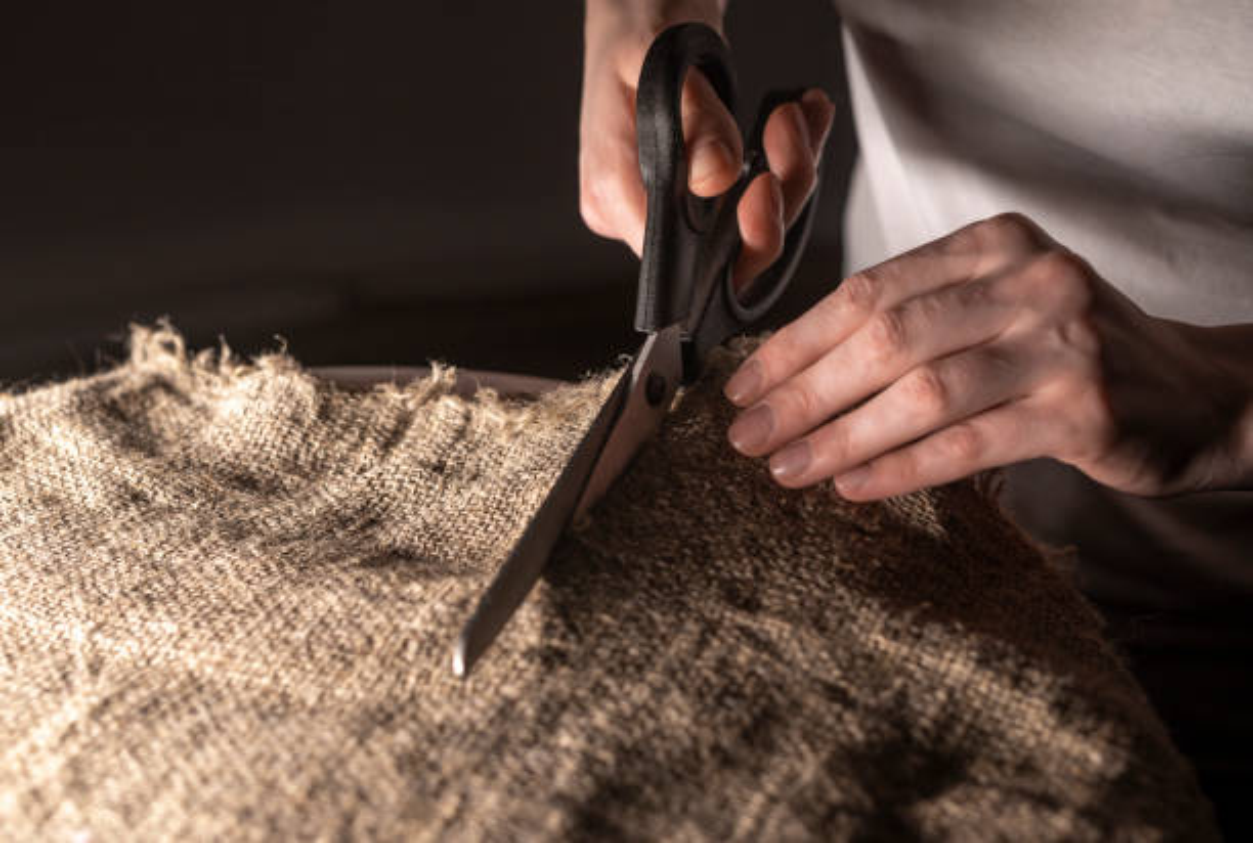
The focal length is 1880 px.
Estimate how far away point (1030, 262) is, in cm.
56.7
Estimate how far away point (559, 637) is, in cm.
51.6
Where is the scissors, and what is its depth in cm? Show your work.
Location: (662, 312)
Edges: (465, 674), (729, 60)
Size in the image = sqrt((729 - 465)^2 + (674 - 60)^2) = 668 px
Physical size: about 20.6 cm
Depth = focal length * physical size / size in the image = 1880 * 20.6 / 668 = 58.0 cm
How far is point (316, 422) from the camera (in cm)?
63.8
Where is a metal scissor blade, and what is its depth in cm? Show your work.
Location: (580, 485)
Edges: (453, 670), (678, 330)
Size in the image = sqrt((678 - 453)^2 + (670 - 330)^2) = 408 px
Physical size: about 11.9 cm
Depth = focal length * physical size / size in the image = 1880 * 11.9 / 408 = 54.8 cm
